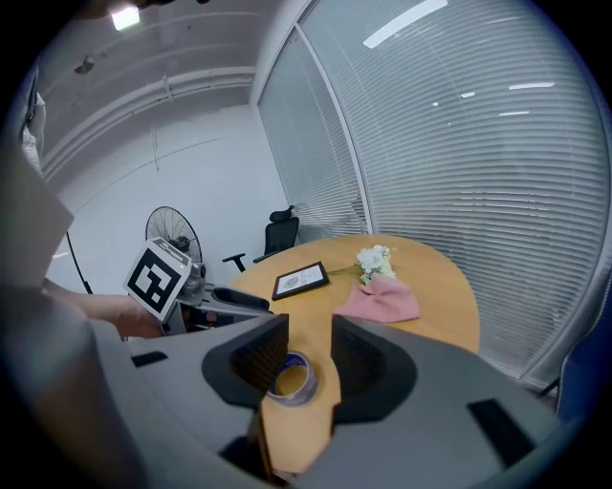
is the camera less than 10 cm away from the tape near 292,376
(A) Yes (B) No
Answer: (B)
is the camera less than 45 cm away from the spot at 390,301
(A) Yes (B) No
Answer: (A)
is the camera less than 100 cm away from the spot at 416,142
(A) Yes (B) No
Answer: (A)
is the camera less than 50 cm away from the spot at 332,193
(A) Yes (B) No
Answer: (B)
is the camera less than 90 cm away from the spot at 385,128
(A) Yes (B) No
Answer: (A)
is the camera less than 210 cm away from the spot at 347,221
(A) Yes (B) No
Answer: (A)
